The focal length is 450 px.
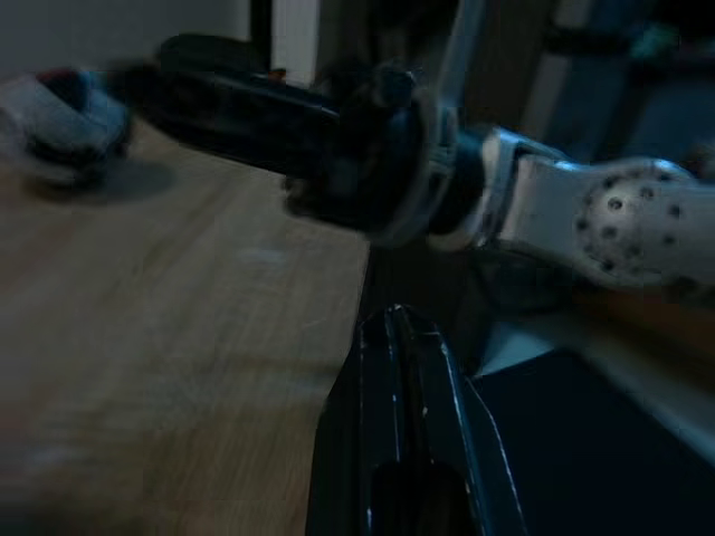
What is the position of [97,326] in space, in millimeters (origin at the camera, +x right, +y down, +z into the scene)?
(-182, 41, 302)

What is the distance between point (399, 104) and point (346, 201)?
0.047 meters

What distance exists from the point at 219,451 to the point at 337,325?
0.134 metres

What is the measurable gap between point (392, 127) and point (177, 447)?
198 millimetres

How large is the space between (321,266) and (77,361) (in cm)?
20.9

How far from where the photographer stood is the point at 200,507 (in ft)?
0.686

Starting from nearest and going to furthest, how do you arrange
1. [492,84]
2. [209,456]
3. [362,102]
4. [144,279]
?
1. [362,102]
2. [209,456]
3. [144,279]
4. [492,84]

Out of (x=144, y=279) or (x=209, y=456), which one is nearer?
(x=209, y=456)

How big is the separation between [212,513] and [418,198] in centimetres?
17.8

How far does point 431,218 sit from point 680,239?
0.117 meters

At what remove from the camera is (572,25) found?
804mm

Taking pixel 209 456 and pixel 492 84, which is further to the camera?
pixel 492 84

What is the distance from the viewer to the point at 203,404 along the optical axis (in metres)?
0.258

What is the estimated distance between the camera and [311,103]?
17.3cm

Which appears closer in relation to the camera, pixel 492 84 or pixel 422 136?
pixel 422 136

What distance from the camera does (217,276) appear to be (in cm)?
37.9

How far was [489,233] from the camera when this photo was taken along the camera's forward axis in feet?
0.711

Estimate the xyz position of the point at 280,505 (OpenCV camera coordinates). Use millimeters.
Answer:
(-39, 119, 217)

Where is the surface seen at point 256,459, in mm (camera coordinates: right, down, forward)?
(-55, 104, 235)

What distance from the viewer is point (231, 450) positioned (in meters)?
0.237

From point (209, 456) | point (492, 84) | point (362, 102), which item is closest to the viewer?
point (362, 102)

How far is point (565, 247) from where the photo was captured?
220mm

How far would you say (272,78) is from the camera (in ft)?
0.560
